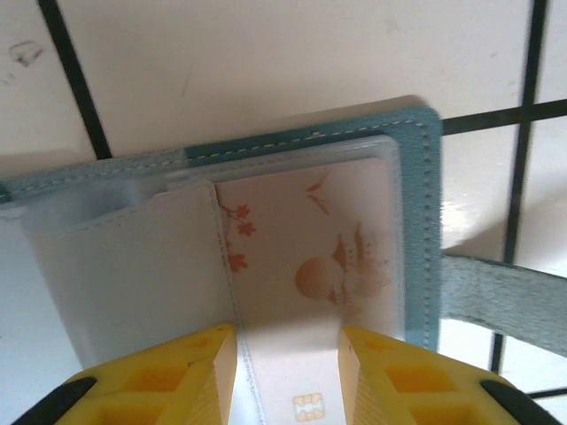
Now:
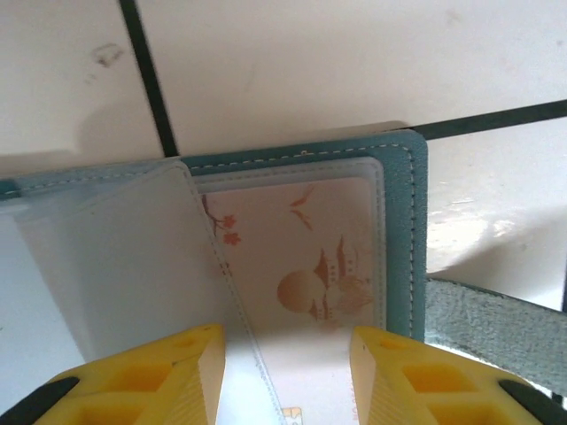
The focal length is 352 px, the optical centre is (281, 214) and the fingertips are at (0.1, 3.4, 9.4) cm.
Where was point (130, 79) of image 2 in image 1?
[55, 77]
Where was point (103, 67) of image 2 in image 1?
[22, 66]
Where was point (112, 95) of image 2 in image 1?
[36, 96]
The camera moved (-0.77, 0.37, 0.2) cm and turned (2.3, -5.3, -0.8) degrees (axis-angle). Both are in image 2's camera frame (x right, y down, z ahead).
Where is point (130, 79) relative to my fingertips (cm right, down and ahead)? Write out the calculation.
In image 1: (55, 77)
Lens distortion: small
Corrected for the turn = (55, 77) rotated by (-2.3, 5.3, 0.8) degrees = (103, 97)
Parallax in x = 103 - 130 = -27 px
Pixels from centre = 103 - 281 = -178 px
Depth = (focal length * move right - pixels from centre * move ahead) / parallax = (352 * (-0.77) - (-178) * 0.2) / (-27) = (-271.04 - (-35.6)) / (-27) = -235.44 / (-27) = 8.7 cm
Right of the camera = (x - centre x) * depth / focal length = (130 - 281) * 8.7 / 352 = -3.7 cm
Down from the camera = (y - centre y) * depth / focal length = (79 - 214) * 8.7 / 352 = -3.3 cm
Offset = (right, down, depth) - fingertips = (-3.7, -3.3, 8.7) - (0.1, 3.4, 9.4) = (-3.8, -6.7, -0.7) cm
Between the fingers? no
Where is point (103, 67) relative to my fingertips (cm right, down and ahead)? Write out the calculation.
In image 1: (22, 66)
Lens distortion: small
Corrected for the turn = (22, 66) rotated by (-2.3, 5.3, 0.8) degrees = (74, 87)
Parallax in x = 74 - 103 = -29 px
Pixels from centre = 74 - 281 = -207 px
Depth = (focal length * move right - pixels from centre * move ahead) / parallax = (352 * (-0.77) - (-207) * 0.2) / (-29) = (-271.04 - (-41.4)) / (-29) = -229.64 / (-29) = 7.9 cm
Right of the camera = (x - centre x) * depth / focal length = (103 - 281) * 7.9 / 352 = -4.0 cm
Down from the camera = (y - centre y) * depth / focal length = (67 - 214) * 7.9 / 352 = -3.3 cm
Offset = (right, down, depth) - fingertips = (-4.0, -3.3, 7.9) - (0.1, 3.4, 9.4) = (-4.1, -6.7, -1.5) cm
Between the fingers? no
